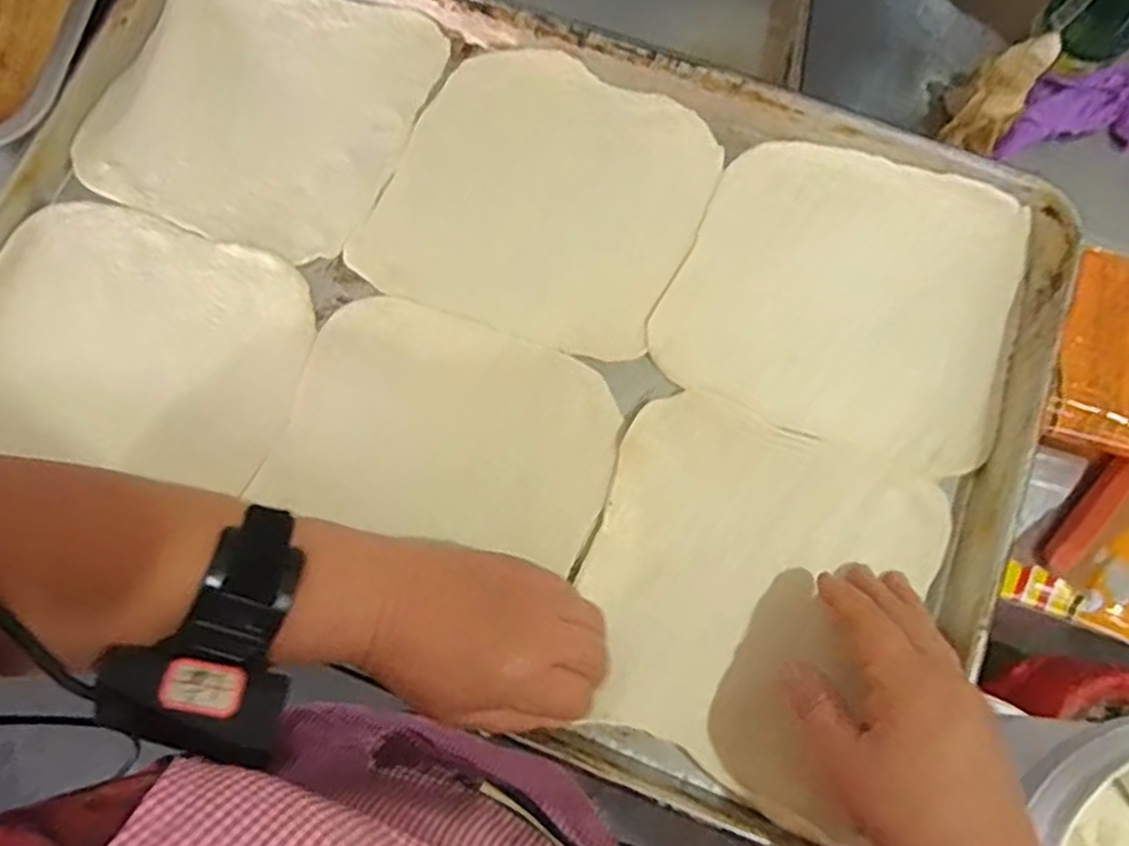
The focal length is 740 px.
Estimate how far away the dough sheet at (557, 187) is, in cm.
45.7
